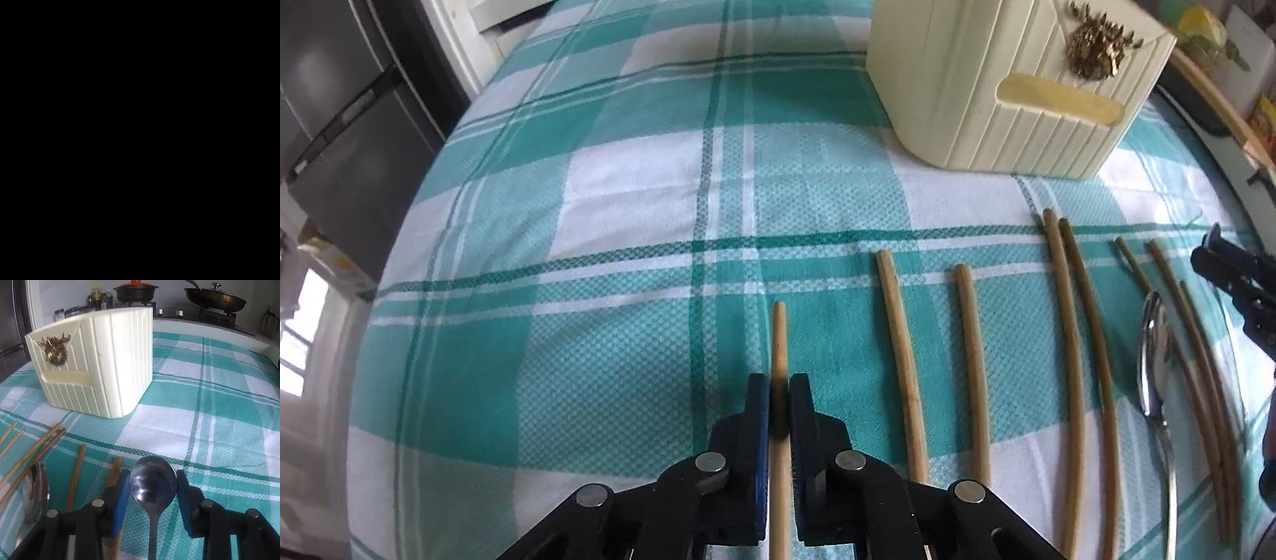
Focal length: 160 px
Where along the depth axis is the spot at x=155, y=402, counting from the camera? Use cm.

Approximately 21.9 cm.

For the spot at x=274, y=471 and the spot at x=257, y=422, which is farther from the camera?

The spot at x=257, y=422.

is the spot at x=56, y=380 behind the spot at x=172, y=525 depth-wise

Yes.

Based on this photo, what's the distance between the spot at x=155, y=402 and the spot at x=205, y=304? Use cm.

Approximately 67.2 cm.

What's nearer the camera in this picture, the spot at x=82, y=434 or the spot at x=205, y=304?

The spot at x=82, y=434.

